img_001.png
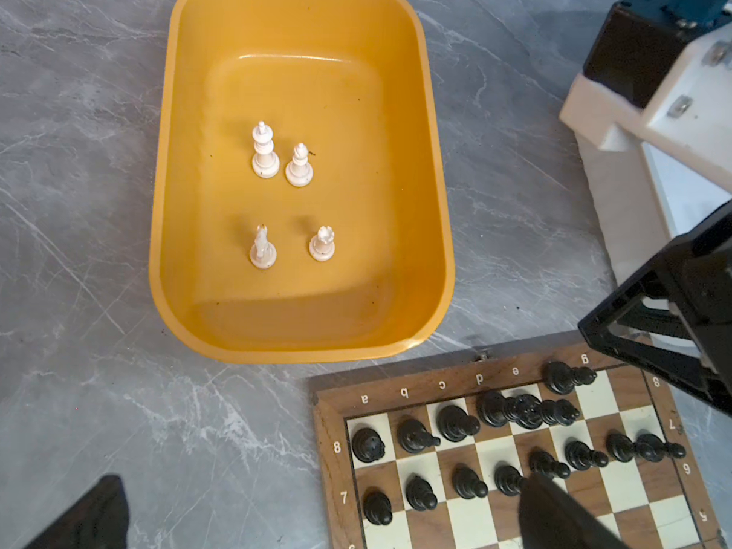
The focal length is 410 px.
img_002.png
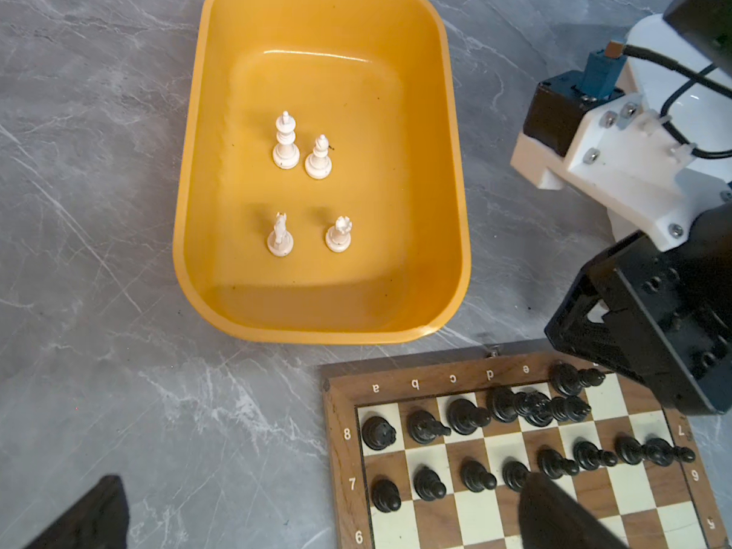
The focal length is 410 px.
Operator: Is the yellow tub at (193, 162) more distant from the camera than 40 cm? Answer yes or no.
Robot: no
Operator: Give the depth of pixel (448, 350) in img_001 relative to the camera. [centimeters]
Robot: I'd estimate 29.0 cm.
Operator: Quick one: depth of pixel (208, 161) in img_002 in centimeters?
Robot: Close to 25.6 cm.
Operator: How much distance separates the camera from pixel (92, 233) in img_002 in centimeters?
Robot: Depth: 26.0 cm.
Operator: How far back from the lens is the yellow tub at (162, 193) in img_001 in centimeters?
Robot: Estimated at 20.9 cm.
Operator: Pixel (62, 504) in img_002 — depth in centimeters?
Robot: Looks like 21.7 cm.
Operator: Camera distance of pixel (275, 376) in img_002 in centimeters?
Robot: 26.1 cm.
